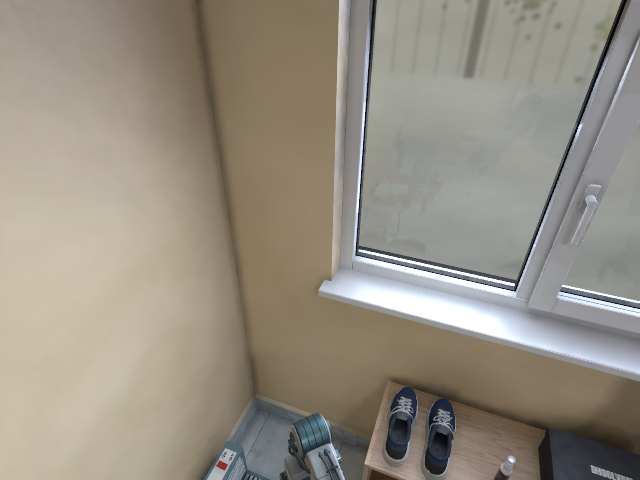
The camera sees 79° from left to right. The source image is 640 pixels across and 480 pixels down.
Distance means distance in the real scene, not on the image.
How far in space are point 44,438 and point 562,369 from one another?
1423mm

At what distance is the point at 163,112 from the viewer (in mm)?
1002

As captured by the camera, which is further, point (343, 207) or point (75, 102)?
point (343, 207)

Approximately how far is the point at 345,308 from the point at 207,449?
0.87 meters

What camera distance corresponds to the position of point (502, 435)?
1.35 meters

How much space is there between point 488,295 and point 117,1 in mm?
1279

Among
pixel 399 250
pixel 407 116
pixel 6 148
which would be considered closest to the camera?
pixel 6 148

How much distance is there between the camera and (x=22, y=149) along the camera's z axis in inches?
27.58

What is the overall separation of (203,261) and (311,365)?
0.70 m

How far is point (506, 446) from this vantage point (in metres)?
1.32

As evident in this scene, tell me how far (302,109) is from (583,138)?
0.71 metres

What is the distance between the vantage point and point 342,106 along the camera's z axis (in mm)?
1092

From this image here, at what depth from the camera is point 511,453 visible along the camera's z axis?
4.271 feet

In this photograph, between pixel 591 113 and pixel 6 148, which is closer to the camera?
pixel 6 148

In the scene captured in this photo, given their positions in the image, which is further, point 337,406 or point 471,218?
point 471,218

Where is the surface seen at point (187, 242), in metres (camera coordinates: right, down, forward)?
(-0.412, 0.008, 1.210)

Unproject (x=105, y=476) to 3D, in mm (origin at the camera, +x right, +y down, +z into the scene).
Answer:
(-596, 657, 1081)

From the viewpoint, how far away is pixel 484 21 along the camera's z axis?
2.27 metres

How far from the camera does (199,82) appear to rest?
3.635 ft

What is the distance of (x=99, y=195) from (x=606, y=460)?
5.192ft

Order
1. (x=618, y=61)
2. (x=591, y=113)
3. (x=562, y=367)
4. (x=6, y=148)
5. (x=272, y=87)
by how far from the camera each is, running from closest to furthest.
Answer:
(x=6, y=148), (x=618, y=61), (x=591, y=113), (x=272, y=87), (x=562, y=367)

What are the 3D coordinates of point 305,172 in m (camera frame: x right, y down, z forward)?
(-0.044, -0.206, 1.185)

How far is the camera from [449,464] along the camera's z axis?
50.06 inches
